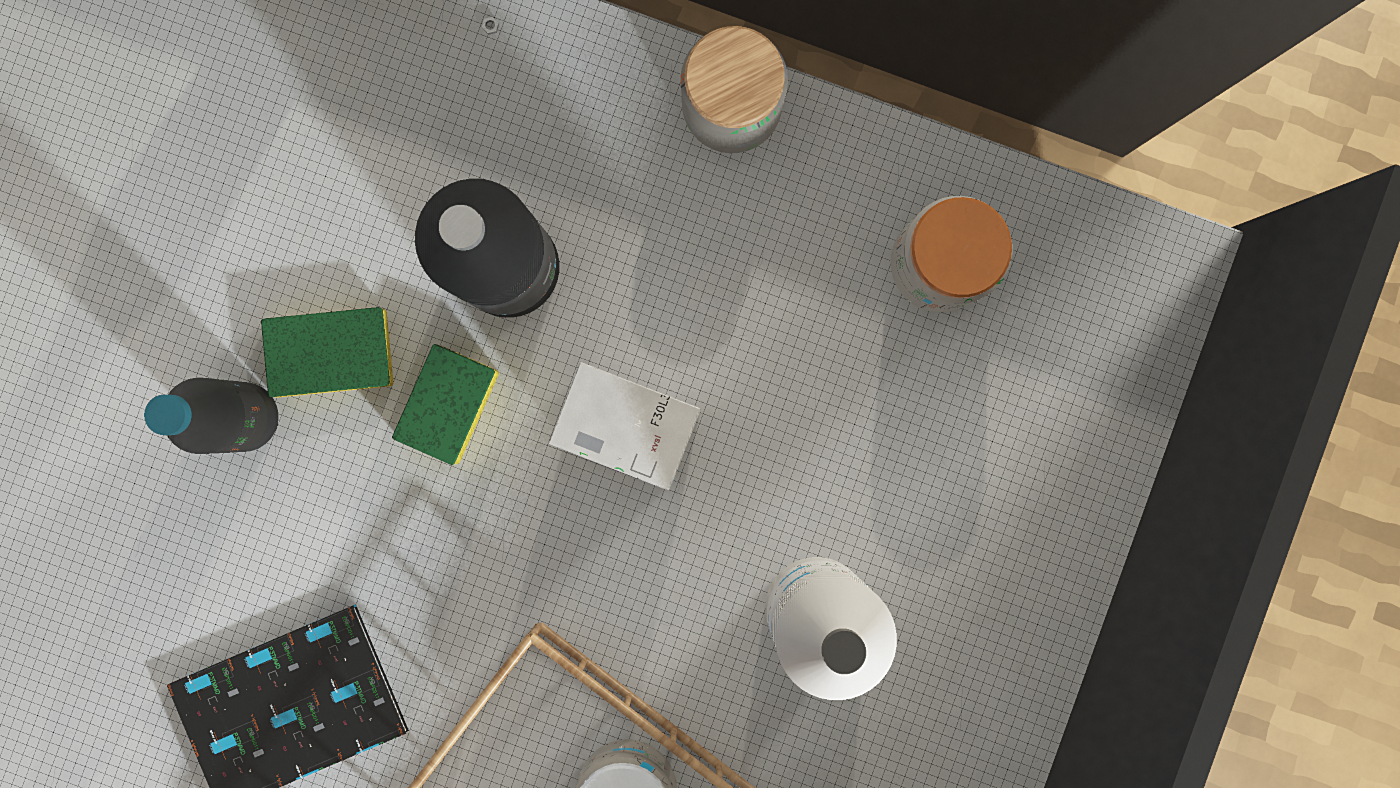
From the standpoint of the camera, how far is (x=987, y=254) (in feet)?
4.718

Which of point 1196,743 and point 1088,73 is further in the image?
point 1088,73

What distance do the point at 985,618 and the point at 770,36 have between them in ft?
3.607

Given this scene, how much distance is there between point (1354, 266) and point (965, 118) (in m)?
1.218

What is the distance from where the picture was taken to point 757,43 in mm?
1450

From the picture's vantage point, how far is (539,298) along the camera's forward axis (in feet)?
5.004

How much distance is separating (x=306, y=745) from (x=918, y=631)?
0.528m

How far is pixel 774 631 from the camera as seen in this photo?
4.493 feet

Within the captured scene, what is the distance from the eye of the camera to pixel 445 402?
60.47 inches

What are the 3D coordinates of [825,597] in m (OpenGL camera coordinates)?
(0.090, -0.146, -1.319)

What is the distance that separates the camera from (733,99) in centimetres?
144.9

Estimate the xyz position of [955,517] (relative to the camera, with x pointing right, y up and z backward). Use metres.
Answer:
(0.219, -0.106, -1.571)

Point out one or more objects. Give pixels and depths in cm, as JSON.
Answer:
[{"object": "sponge", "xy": [327, 352], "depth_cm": 154.9}, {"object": "jar", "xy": [733, 89], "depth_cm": 144.9}]

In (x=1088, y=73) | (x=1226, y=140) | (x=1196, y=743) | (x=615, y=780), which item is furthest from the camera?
(x=1226, y=140)

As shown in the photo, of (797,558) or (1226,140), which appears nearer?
(797,558)

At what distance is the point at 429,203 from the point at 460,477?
0.315 meters

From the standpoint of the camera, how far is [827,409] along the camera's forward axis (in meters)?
1.573

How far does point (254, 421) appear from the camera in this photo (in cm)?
149.1
